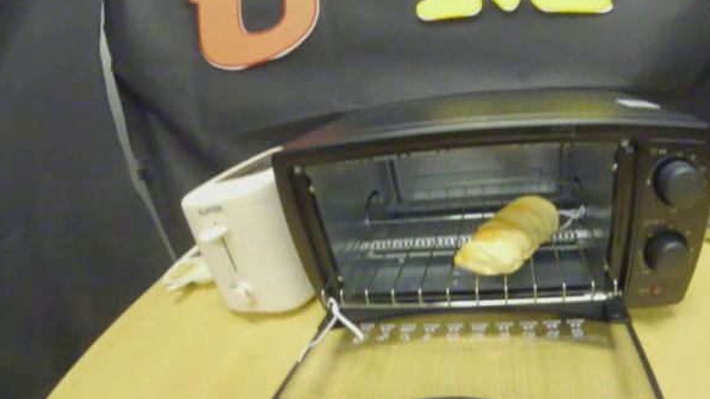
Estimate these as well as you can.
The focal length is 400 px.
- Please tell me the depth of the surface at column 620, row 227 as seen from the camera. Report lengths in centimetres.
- About 23.7 cm from the camera.
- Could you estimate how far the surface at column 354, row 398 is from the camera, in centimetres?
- Approximately 26.6 cm.
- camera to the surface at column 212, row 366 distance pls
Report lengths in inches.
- Its depth is about 13.7 in.
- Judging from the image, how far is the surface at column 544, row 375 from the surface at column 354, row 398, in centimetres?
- 14.6 cm or so.
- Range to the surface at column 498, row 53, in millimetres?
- The surface at column 498, row 53 sits about 589 mm away.
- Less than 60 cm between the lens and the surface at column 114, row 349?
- Yes.
